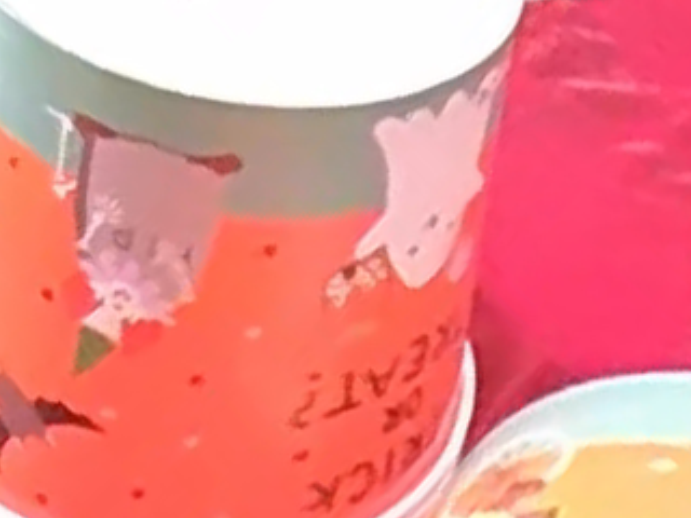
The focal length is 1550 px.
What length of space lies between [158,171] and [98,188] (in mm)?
16

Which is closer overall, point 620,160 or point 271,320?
point 271,320

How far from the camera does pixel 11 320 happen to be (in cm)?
35.7

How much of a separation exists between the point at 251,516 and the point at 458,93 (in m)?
0.120

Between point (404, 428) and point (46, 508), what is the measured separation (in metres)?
0.092

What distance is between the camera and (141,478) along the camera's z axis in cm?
36.9

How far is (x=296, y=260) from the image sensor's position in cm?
33.9

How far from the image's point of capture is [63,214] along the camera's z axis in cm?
33.6

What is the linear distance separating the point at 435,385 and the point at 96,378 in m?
0.090

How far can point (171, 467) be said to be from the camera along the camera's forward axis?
0.367m

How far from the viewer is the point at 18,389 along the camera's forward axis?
0.367m

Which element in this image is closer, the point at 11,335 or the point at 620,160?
the point at 11,335

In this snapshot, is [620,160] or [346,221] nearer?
[346,221]

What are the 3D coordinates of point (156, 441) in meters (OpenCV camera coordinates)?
(-0.044, 0.043, 0.362)

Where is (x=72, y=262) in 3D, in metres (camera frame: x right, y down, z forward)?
(-0.061, 0.001, 0.340)

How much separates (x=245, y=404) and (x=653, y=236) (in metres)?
0.242

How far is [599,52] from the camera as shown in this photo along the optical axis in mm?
657

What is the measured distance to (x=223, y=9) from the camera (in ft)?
1.179

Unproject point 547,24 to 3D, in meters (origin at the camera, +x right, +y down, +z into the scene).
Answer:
(0.086, -0.101, 0.668)

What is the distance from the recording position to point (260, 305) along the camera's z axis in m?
0.343
